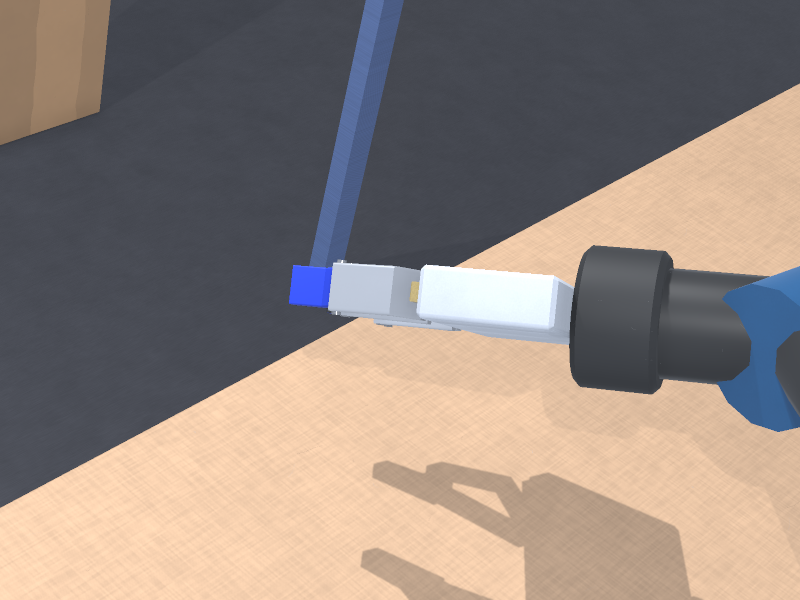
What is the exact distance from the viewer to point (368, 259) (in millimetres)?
2493

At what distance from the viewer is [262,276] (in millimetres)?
2398

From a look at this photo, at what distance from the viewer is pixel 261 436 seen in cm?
81.9

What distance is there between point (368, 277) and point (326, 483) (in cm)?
14.4

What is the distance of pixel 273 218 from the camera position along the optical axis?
8.295 ft

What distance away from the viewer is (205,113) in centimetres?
274.3

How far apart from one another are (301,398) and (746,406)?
262 mm

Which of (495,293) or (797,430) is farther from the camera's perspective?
(797,430)

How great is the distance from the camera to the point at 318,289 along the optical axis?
0.736 m

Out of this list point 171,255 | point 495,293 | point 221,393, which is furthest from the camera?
point 171,255

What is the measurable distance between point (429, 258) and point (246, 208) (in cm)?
31.7

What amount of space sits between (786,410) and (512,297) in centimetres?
13.4

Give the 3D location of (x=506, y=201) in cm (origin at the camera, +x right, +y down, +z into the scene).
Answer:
(19.1, -17.6, 271.9)

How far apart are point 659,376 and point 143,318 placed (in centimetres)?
161.8

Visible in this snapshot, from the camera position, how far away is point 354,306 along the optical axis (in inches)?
27.98

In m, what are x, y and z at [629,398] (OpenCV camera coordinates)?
(0.138, 0.059, 0.910)

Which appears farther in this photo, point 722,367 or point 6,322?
point 6,322

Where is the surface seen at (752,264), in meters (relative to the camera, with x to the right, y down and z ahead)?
(0.245, -0.025, 1.056)

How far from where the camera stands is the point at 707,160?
3.805 ft

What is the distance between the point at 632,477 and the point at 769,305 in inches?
8.16

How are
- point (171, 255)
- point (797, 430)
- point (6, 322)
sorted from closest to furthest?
point (797, 430), point (6, 322), point (171, 255)

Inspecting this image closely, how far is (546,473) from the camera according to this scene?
0.843m
